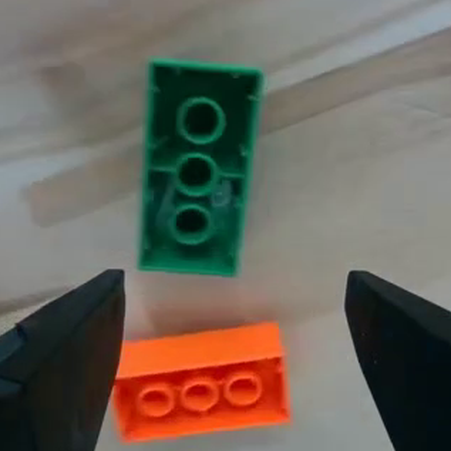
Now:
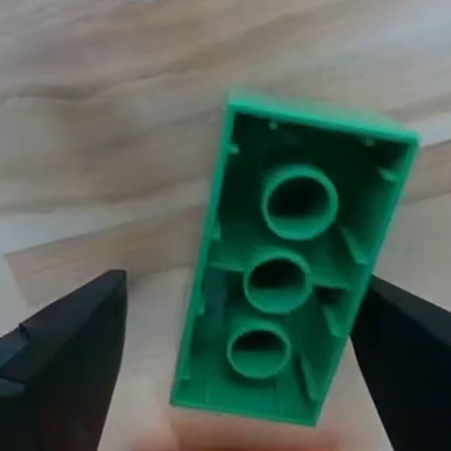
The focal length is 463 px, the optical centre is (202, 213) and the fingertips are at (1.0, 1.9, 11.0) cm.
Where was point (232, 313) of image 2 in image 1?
[171, 201]
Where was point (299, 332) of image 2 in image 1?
[217, 211]
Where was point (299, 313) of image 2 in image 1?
[215, 197]
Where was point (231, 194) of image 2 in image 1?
[159, 118]
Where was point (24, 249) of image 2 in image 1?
[34, 183]
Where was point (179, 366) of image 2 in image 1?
[142, 239]
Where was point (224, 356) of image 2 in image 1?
[169, 231]
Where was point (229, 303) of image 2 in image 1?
[171, 196]
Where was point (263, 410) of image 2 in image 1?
[200, 268]
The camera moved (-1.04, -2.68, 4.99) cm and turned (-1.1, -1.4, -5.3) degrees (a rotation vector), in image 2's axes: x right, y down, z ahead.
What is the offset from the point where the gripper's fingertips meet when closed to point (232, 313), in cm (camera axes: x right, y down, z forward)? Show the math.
In image 1: (171, 201)
Lens distortion: small
Corrected for the turn = (171, 201) rotated by (1.1, 1.4, 5.3) degrees = (184, 190)
Disparity in y = 190 - 313 = -123 px
Pixels from centre = 190 - 213 = -23 px
Depth = (focal length · move down - pixels from centre · move ahead) / disparity = (463 · (-2.68) - (-23) · 4.99) / (-123) = (-1240.84 - (-114.77)) / (-123) = -1126.07 / (-123) = 9.2 cm
Right of the camera = (x - centre x) · depth / focal length = (232 - 202) · 9.2 / 463 = 0.6 cm
Down from the camera = (y - centre y) · depth / focal length = (313 - 213) · 9.2 / 463 = 2.0 cm
Offset = (right, down, depth) - fingertips = (0.6, 2.0, 9.2) - (1.0, 1.9, 11.0) = (-0.4, 0.1, -1.8) cm
Between the fingers? yes
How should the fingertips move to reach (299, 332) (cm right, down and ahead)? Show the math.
In image 1: (217, 211)
Lens distortion: small
Corrected for the turn = (217, 211) rotated by (1.1, 1.4, 5.3) degrees = (229, 204)
Disparity in y = 204 - 332 = -128 px
Pixels from centre = 204 - 213 = -9 px
Depth = (focal length · move down - pixels from centre · move ahead) / disparity = (463 · (-2.68) - (-9) · 4.99) / (-128) = (-1240.84 - (-44.91)) / (-128) = -1195.93 / (-128) = 9.3 cm
Right of the camera = (x - centre x) · depth / focal length = (299 - 202) · 9.3 / 463 = 1.9 cm
Down from the camera = (y - centre y) · depth / focal length = (332 - 213) · 9.3 / 463 = 2.4 cm
Offset = (right, down, depth) - fingertips = (1.9, 2.4, 9.3) - (1.0, 1.9, 11.0) = (0.9, 0.5, -1.7) cm
Between the fingers? yes
